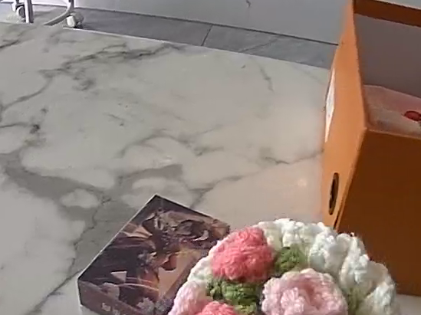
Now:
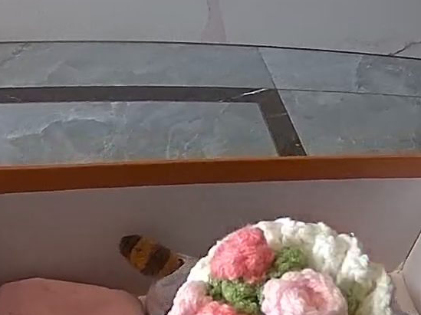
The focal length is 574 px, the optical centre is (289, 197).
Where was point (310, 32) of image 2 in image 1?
out of view
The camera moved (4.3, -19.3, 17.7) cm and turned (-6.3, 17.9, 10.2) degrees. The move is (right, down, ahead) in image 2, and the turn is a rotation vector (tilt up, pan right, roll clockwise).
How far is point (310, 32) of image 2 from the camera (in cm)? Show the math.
In image 1: out of view, so can't triangulate
Depth ≈ 146.8 cm
